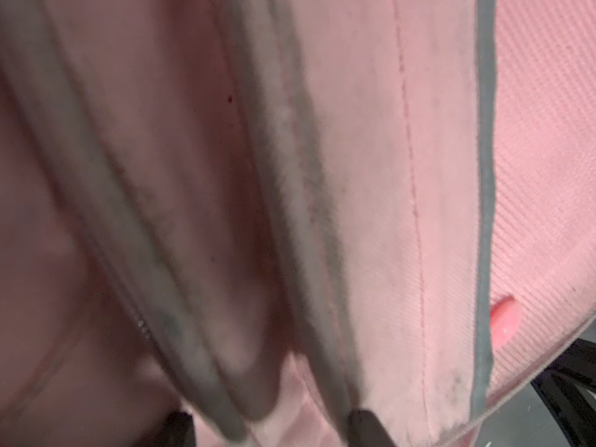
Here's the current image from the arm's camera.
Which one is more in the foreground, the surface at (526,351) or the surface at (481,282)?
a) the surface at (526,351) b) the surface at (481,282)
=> b) the surface at (481,282)
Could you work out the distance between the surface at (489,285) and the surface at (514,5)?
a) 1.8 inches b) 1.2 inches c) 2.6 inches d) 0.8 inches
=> c) 2.6 inches
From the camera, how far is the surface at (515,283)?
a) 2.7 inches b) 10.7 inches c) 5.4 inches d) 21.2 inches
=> c) 5.4 inches
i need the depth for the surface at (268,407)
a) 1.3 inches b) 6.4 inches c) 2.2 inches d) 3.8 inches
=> d) 3.8 inches
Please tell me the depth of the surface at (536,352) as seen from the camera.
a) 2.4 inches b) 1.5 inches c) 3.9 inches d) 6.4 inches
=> d) 6.4 inches
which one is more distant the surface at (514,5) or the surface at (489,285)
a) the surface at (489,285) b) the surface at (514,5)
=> a) the surface at (489,285)
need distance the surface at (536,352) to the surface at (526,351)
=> 0.3 inches
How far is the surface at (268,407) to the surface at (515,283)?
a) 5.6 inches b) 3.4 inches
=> b) 3.4 inches
